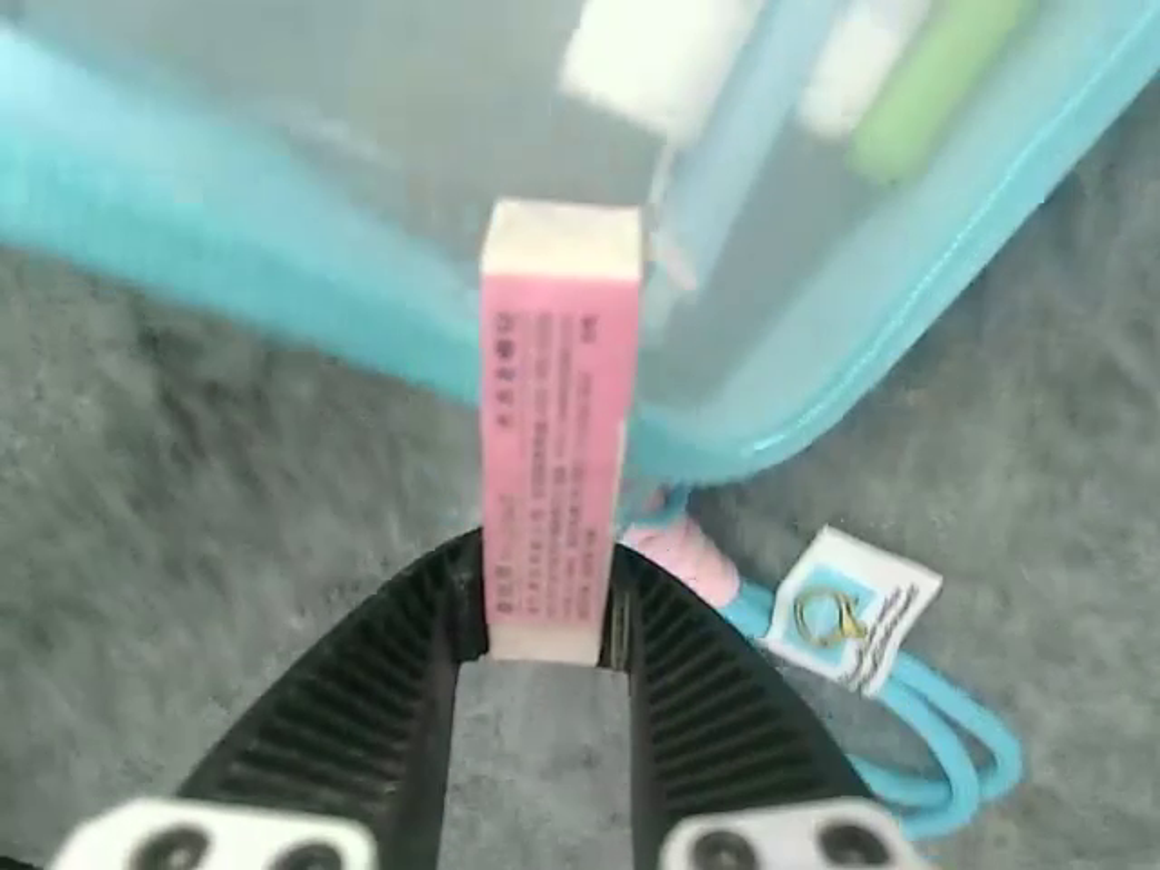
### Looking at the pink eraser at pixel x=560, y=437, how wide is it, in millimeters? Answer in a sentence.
A gripper closing on the pink eraser at pixel x=560, y=437 needs an opening of about 16 millimeters.

